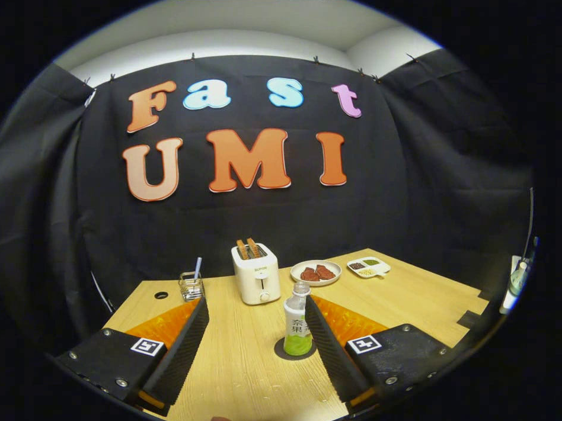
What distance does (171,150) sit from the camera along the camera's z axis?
2.268 feet

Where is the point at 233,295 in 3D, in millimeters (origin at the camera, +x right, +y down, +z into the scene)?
(-144, 307, 542)

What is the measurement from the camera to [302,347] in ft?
0.94

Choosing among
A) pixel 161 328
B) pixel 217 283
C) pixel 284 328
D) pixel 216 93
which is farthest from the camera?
pixel 216 93

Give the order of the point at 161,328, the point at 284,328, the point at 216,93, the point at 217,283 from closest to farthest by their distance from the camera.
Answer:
the point at 161,328, the point at 284,328, the point at 217,283, the point at 216,93

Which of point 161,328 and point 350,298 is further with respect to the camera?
point 350,298

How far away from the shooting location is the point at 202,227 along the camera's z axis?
749 mm

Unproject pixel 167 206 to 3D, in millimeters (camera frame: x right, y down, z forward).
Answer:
(-466, -21, 706)

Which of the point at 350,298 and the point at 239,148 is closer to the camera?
the point at 350,298

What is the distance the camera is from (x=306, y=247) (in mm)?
886

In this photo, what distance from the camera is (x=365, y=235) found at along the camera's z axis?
1.00 metres

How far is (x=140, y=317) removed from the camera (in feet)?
1.23

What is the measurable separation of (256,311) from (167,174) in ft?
2.24

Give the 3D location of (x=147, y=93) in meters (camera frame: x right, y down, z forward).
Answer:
(-0.648, -0.709, 0.634)

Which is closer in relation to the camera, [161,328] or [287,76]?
[161,328]

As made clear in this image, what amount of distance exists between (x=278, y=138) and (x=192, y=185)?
1.447 feet

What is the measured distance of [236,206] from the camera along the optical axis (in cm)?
78.0

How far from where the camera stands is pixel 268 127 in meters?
0.81

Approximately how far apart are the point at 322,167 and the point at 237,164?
397 millimetres

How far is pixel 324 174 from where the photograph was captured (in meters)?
0.90

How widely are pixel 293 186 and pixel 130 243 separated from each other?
31.45 inches

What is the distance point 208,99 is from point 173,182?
1.579 ft

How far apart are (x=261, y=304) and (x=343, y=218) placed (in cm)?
63.6
